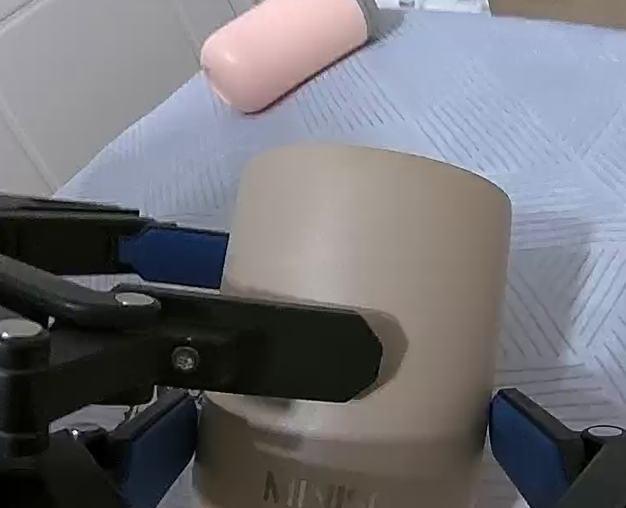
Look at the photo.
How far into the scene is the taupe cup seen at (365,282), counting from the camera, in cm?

11.5 centimeters

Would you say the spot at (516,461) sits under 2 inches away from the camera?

No

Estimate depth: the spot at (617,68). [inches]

12.3 inches

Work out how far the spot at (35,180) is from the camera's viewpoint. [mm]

1250 millimeters

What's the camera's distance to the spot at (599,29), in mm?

349 millimeters

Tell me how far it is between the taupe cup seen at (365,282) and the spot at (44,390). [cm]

5.9 centimeters

